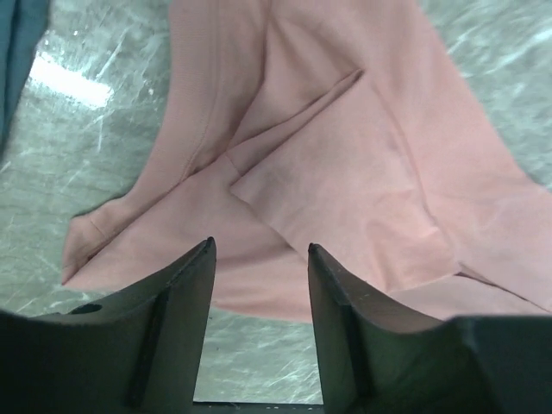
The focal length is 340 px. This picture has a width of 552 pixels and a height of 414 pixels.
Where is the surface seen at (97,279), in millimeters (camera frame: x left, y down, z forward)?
(114, 45, 215)

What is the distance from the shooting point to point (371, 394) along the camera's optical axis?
61 mm

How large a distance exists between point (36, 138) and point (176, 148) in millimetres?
67

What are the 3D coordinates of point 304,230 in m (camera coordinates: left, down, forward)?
(-0.022, 0.016, 0.247)

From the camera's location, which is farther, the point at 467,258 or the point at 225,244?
the point at 467,258

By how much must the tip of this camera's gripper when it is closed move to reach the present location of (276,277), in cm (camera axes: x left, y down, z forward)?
(-0.7, 3.5, 11.2)

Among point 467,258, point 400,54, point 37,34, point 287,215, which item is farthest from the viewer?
point 467,258

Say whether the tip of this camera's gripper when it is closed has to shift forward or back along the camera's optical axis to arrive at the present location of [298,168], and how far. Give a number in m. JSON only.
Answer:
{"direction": "forward", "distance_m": 0.069}

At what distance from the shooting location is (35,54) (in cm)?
14.8

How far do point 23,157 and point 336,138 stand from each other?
6.81 inches

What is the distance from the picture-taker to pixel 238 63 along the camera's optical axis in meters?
0.174

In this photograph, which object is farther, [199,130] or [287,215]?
[287,215]

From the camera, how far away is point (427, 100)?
8.55 inches

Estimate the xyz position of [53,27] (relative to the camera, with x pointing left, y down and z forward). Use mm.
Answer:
(95, -79, 144)

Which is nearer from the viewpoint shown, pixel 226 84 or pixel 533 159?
pixel 226 84

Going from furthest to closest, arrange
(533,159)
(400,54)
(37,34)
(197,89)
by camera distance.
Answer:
(533,159)
(400,54)
(197,89)
(37,34)

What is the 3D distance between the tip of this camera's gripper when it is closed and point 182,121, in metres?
0.085

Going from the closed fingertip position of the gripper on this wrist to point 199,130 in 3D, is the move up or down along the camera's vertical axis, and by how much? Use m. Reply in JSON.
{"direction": "up", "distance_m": 0.061}

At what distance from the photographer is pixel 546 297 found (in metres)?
0.437

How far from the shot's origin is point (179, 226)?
218 mm

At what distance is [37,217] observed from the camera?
18.8cm

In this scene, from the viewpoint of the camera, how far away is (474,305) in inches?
15.02

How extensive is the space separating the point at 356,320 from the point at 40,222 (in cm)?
19.4

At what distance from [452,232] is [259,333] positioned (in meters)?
0.192

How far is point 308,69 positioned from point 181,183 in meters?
0.098

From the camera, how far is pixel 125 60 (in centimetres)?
15.9

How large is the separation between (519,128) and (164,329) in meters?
0.292
